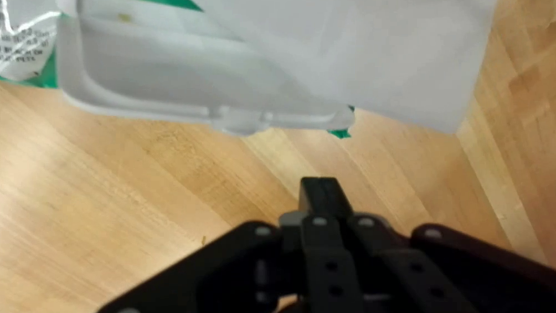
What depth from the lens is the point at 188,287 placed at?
0.306ft

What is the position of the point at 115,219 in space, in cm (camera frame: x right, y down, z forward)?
(-11.7, 4.5, 28.4)

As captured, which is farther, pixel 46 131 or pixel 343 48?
pixel 46 131

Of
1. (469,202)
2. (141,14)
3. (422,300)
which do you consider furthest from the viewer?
(469,202)

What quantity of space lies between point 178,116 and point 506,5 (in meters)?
0.276

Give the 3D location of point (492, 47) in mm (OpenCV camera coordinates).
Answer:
(158, -80, 314)

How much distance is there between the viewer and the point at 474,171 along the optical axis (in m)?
0.373

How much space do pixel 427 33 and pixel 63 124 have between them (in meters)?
0.209

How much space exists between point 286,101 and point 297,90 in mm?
12

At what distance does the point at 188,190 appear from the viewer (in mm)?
291

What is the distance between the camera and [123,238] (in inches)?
11.56

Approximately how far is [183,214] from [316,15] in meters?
0.197

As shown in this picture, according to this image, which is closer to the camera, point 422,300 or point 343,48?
point 422,300

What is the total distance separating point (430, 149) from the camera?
34.4 cm

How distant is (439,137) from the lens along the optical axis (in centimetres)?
34.1

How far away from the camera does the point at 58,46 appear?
0.431 ft

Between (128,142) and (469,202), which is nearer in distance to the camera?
(128,142)

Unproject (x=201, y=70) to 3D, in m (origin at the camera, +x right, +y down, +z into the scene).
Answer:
(-0.030, -0.034, 0.158)

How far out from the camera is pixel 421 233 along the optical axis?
0.410 ft

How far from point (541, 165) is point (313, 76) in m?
0.338

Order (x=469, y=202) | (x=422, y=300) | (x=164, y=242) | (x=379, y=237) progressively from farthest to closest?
(x=469, y=202), (x=164, y=242), (x=379, y=237), (x=422, y=300)

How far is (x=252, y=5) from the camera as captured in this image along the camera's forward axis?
0.158 meters

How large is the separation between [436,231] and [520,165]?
316 millimetres
